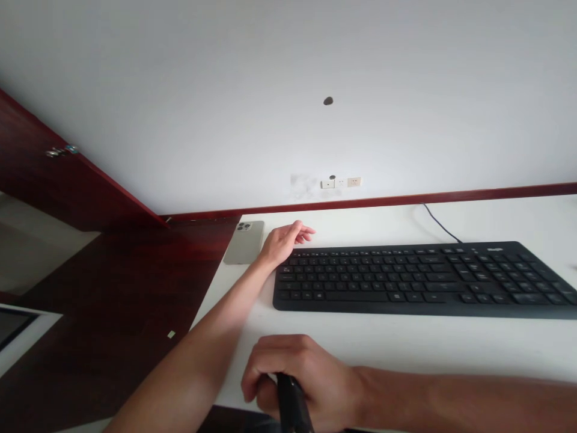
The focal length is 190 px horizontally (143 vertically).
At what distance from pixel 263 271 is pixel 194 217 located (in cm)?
172.9

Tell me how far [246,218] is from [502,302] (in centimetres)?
51.8

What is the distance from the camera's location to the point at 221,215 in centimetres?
169.6

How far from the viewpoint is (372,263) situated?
340mm

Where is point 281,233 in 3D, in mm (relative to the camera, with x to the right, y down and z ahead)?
(-13, 43, 367)

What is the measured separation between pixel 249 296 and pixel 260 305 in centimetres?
3.6

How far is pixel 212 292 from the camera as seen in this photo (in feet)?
1.187

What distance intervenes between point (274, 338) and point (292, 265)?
159 mm

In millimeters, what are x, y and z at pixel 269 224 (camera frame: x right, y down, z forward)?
(-51, 29, 501)

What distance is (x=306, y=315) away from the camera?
29.7cm

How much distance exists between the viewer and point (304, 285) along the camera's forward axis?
1.072 feet

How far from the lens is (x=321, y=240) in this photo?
40.3 centimetres

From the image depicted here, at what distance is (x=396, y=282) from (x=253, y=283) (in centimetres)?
23.5

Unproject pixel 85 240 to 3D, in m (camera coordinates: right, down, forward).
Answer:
(-2.171, 0.339, 1.922)

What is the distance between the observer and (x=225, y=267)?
0.412 metres

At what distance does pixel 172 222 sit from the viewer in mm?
1838

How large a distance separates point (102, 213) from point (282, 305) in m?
2.085

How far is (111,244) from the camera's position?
1.562 metres
